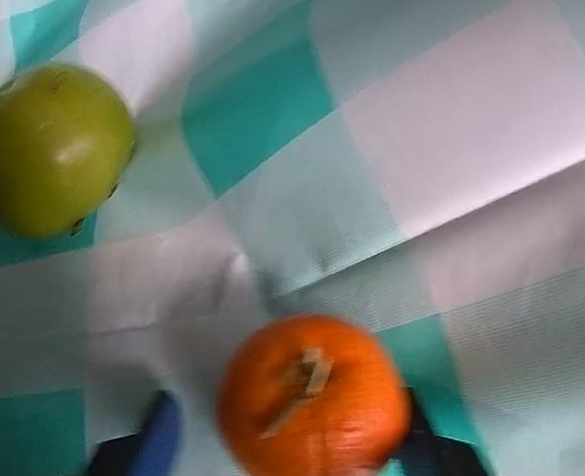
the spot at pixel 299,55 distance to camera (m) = 0.102
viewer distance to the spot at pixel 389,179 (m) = 0.094
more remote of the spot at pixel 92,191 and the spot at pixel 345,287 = spot at pixel 92,191
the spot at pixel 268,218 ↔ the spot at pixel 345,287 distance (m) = 0.025
